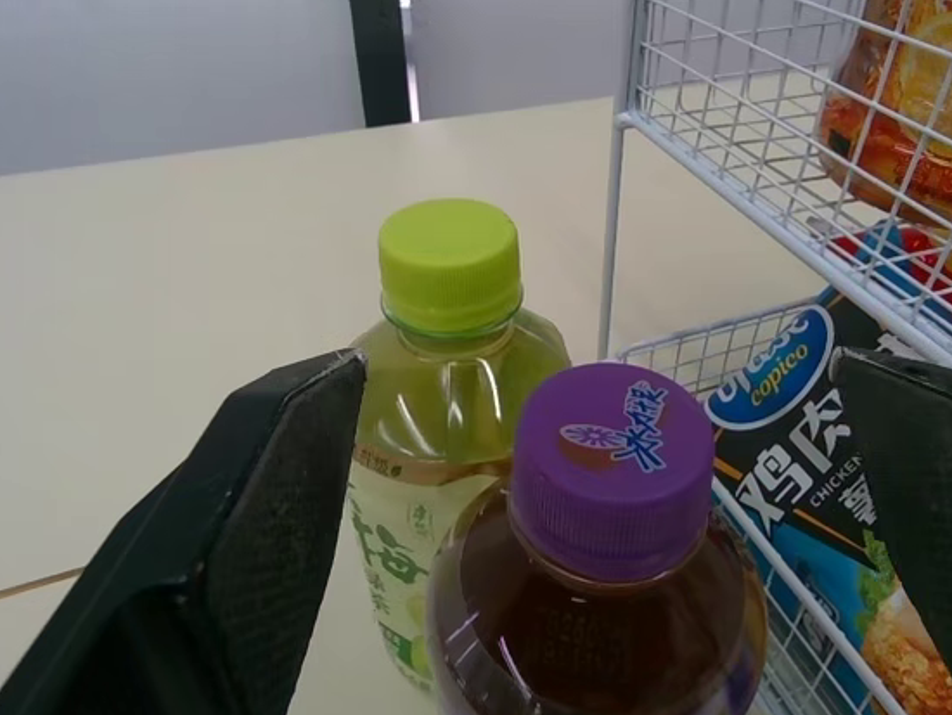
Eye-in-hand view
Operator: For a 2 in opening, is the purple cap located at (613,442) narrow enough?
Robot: Yes.
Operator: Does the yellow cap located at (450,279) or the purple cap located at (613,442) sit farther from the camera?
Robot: The yellow cap.
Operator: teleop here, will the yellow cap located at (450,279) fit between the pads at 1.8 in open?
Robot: Yes.
